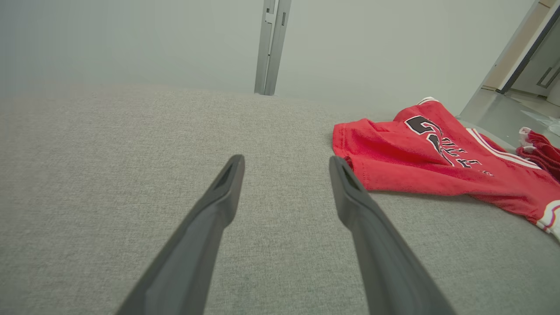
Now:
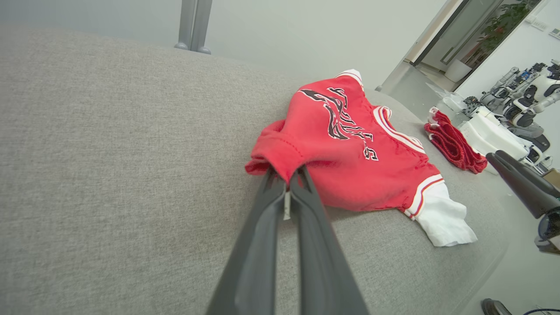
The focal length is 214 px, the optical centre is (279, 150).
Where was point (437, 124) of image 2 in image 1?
[533, 146]
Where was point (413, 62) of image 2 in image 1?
[500, 89]
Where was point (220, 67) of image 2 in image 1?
[286, 104]
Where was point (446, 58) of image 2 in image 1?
[544, 81]
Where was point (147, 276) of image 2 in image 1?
[221, 256]
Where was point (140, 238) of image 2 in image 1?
hidden
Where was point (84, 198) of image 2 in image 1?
[183, 192]
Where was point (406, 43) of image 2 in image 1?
[483, 67]
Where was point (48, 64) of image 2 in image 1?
[165, 107]
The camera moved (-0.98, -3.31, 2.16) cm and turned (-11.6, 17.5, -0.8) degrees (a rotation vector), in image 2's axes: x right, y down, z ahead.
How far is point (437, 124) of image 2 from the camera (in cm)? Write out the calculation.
Match in image 1: (533, 146)
Lens distortion: too large to triangulate
Estimated depth ≈ 49.0 cm
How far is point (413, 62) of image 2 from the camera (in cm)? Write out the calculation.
Match in image 1: (500, 89)
Lens distortion: too large to triangulate
Estimated depth ≈ 386.7 cm
